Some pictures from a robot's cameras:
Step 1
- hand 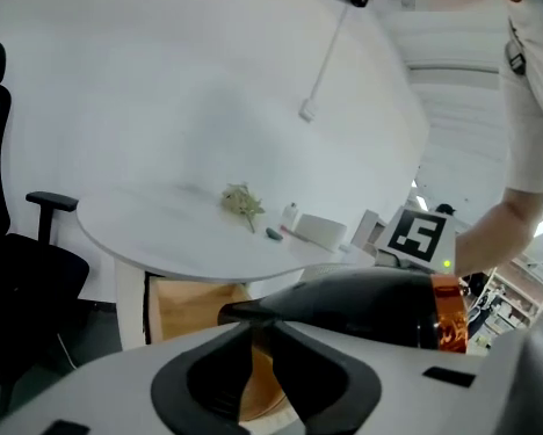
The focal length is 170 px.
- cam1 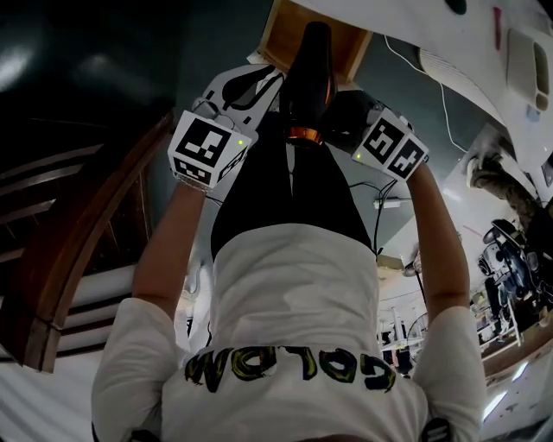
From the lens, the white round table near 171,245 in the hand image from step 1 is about two hundred thirty-eight millimetres away.
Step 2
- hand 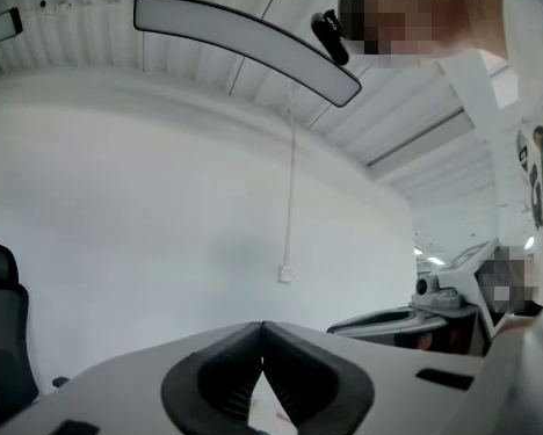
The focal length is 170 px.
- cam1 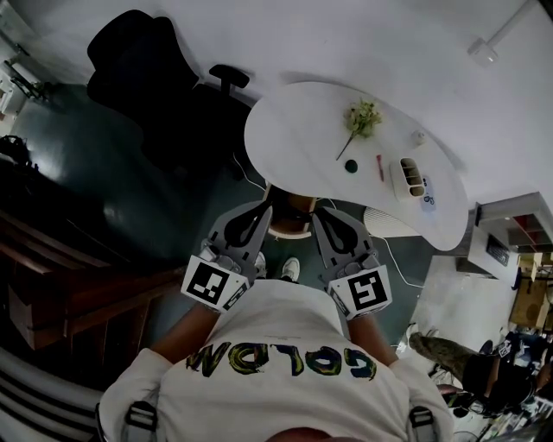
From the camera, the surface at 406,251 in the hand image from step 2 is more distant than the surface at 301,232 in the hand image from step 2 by seven hundred forty-two millimetres.
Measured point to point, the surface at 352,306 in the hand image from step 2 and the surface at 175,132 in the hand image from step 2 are one thousand seven hundred eight millimetres apart.
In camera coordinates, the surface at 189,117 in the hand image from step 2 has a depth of one thousand forty-one millimetres.
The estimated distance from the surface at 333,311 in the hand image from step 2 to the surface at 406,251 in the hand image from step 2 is one thousand five hundred thirty-four millimetres.
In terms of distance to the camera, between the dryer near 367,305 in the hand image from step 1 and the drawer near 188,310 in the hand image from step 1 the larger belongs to the drawer.
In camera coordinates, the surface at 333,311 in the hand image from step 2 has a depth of one thousand fifty-nine millimetres.
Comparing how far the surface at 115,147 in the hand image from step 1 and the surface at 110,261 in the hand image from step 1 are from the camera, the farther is the surface at 110,261 in the hand image from step 1.
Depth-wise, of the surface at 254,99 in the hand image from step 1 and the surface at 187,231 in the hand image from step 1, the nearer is the surface at 187,231 in the hand image from step 1.
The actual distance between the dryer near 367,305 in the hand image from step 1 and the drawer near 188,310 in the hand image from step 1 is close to four hundred forty-one millimetres.
